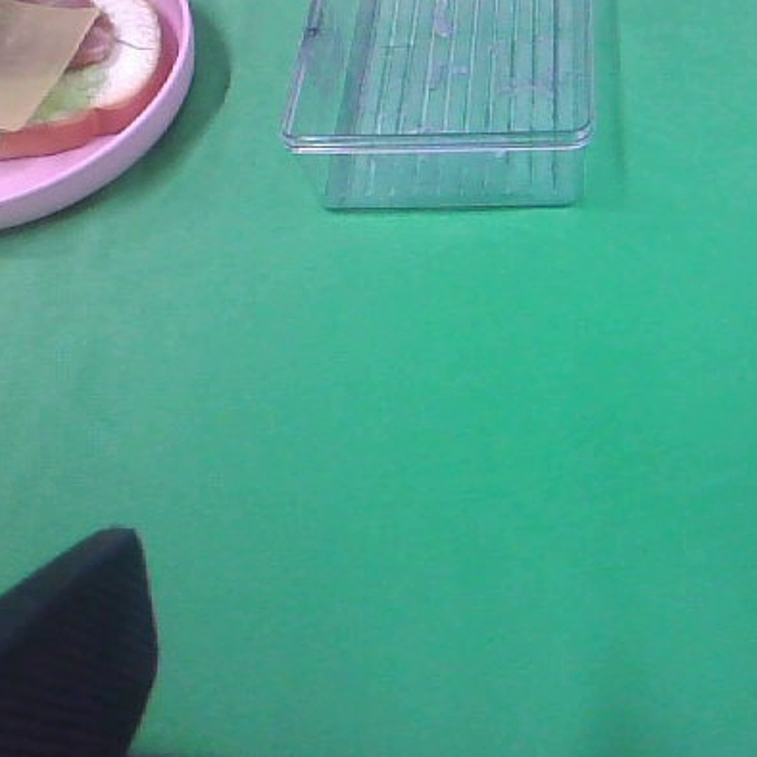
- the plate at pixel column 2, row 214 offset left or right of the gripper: 0.213 m to the left.
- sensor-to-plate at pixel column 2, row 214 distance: 0.428 m.
